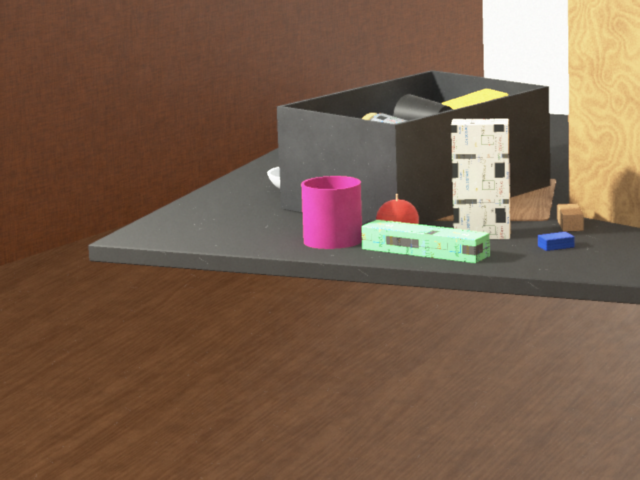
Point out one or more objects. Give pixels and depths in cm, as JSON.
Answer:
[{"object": "box", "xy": [481, 176], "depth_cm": 369.5}]

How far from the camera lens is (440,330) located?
21.263ft

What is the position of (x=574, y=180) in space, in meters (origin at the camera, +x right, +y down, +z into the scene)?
(0.405, -0.095, 3.831)

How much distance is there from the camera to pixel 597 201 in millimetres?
3806

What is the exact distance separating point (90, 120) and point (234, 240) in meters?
3.848

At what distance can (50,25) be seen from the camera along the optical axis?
289.56 inches

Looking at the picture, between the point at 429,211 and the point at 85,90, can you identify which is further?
the point at 85,90

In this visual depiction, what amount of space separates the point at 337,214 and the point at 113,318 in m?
3.093

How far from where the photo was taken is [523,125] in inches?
156.08

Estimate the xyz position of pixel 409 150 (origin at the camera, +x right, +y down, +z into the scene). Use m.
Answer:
(0.140, -0.140, 3.769)

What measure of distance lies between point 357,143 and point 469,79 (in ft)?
1.264

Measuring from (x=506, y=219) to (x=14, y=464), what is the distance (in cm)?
217.4

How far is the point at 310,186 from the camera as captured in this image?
3.748 metres

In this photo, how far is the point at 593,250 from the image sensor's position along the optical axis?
3.632 m

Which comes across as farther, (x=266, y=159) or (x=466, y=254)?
(x=266, y=159)

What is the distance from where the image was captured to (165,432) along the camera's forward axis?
574.4cm

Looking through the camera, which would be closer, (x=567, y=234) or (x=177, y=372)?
(x=567, y=234)

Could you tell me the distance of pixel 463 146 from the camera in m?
3.686
